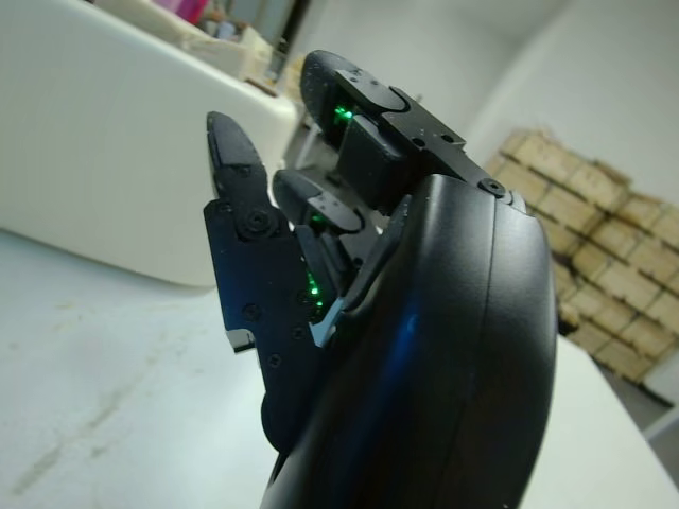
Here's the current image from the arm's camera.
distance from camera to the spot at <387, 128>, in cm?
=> approximately 9.0 centimeters
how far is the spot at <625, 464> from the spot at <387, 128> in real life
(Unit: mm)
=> approximately 518 millimeters
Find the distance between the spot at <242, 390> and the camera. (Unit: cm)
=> approximately 21.2 centimeters
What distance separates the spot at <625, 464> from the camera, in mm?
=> approximately 360 millimeters
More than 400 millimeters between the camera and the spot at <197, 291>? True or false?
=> false
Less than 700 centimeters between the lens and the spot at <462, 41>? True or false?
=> true
